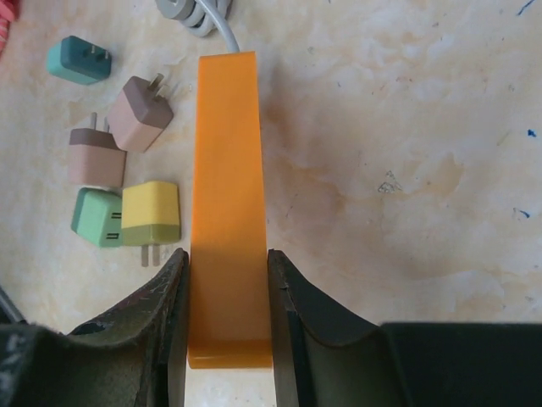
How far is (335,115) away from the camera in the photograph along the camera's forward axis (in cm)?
21.1

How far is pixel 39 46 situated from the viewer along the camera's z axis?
1.393ft

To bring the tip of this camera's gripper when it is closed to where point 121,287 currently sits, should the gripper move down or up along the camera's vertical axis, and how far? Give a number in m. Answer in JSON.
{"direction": "down", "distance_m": 0.051}

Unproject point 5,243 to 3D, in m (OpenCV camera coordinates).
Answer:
(-0.338, 0.051, 0.440)

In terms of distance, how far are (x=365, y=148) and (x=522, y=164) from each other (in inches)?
2.72

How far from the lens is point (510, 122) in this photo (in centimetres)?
16.7

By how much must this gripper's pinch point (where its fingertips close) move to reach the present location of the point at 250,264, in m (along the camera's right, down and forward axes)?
(0.006, 0.002, -0.009)

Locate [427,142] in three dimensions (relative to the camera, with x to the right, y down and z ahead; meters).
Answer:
(0.076, -0.030, 0.184)

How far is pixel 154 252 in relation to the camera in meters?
0.28

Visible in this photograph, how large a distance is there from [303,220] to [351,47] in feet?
0.33

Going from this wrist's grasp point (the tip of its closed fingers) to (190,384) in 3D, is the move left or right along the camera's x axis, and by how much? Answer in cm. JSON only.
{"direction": "left", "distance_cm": 4.3}

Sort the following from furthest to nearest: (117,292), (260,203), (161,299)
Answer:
1. (117,292)
2. (260,203)
3. (161,299)

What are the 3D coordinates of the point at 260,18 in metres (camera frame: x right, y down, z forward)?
(-0.007, -0.124, 0.245)

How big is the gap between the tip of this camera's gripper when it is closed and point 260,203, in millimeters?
24

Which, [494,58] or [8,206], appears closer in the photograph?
[494,58]

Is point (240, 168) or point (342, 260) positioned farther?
point (342, 260)

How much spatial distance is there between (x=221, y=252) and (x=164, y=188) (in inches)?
5.29

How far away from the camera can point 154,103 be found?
271 millimetres

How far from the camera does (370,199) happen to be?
0.645ft

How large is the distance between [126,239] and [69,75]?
0.18m

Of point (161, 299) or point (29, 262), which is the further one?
point (29, 262)

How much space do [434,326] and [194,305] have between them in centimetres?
10.8

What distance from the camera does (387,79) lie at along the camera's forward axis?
7.75 inches

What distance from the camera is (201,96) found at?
17.8 cm

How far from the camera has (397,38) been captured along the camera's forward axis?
19.6cm

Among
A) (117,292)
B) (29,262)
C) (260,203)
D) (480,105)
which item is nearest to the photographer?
(260,203)

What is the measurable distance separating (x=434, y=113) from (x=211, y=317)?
0.466ft
